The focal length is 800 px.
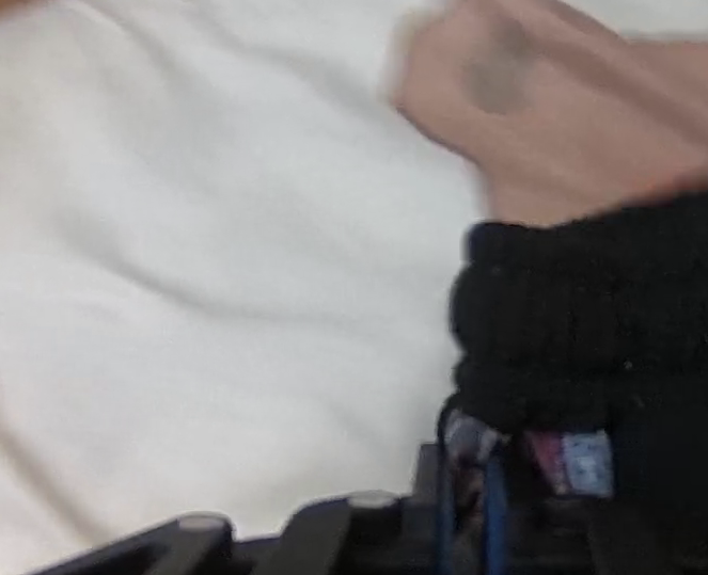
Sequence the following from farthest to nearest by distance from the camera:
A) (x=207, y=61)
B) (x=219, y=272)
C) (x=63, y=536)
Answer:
1. (x=207, y=61)
2. (x=219, y=272)
3. (x=63, y=536)

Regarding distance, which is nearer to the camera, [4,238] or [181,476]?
[181,476]

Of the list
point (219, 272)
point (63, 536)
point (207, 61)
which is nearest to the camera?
point (63, 536)

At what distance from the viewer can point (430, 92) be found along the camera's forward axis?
22.7 centimetres

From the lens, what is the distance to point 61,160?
0.227 m

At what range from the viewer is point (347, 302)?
19.3 centimetres

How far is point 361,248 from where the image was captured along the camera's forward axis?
0.201m

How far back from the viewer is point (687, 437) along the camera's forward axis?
0.146 meters

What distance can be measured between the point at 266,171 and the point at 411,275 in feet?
0.173

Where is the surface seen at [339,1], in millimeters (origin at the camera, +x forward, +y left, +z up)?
(254, 7, 95)

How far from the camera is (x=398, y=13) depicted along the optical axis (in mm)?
246

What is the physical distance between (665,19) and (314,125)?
12.4cm

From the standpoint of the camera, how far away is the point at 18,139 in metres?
0.234

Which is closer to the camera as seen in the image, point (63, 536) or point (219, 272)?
point (63, 536)

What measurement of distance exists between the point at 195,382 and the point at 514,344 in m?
0.078

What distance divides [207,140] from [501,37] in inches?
3.71

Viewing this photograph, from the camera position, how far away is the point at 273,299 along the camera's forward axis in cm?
19.5

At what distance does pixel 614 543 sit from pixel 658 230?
3.86 inches

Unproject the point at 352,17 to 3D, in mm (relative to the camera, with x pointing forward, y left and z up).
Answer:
(248, 2, 87)

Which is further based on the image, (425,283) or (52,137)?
(52,137)

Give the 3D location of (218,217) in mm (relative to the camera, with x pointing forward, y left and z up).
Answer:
(210, 36, 19)

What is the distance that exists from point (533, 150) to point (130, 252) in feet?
0.367

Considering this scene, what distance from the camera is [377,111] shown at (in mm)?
225
